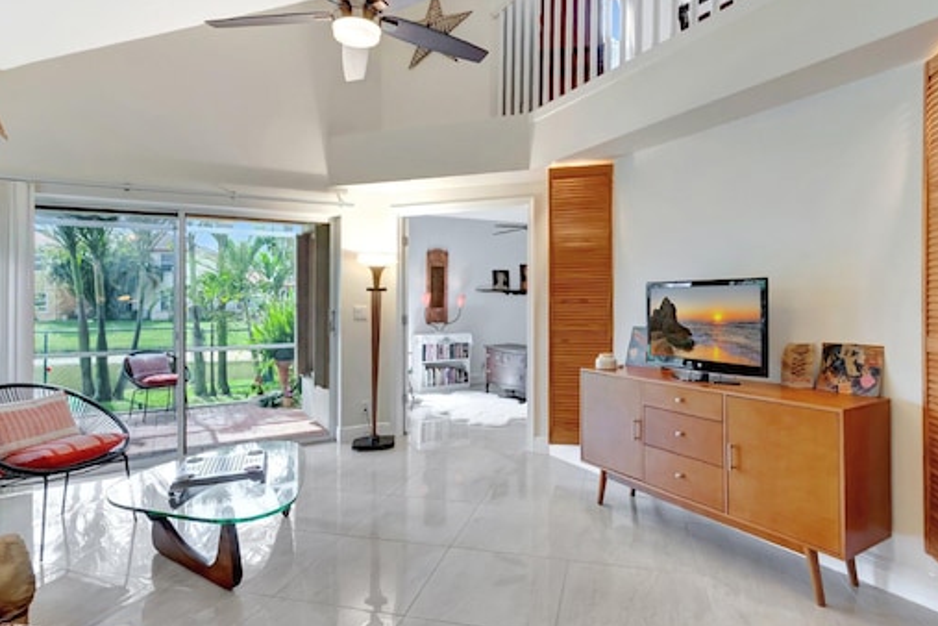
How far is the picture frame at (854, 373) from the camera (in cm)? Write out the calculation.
Edges: (818, 370), (884, 370)
Real size: about 33.9 cm
Apparent size = 884 - 818 = 66 px
Focal length: about 540 px
Depth = focal length * real size / apparent size = 540 * 33.9 / 66 = 277.4 cm
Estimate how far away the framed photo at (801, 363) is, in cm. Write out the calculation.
Edges: (799, 342), (799, 388)
Real size: about 25.6 cm
Apparent size = 388 - 342 = 46 px
Depth = focal length * real size / apparent size = 540 * 25.6 / 46 = 300.5 cm
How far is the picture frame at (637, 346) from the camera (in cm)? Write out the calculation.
Edges: (637, 325), (636, 366)
Real size: about 29.9 cm
Apparent size = sqrt((637 - 636)^2 + (366 - 325)^2) = 41 px
Depth = focal length * real size / apparent size = 540 * 29.9 / 41 = 393.8 cm
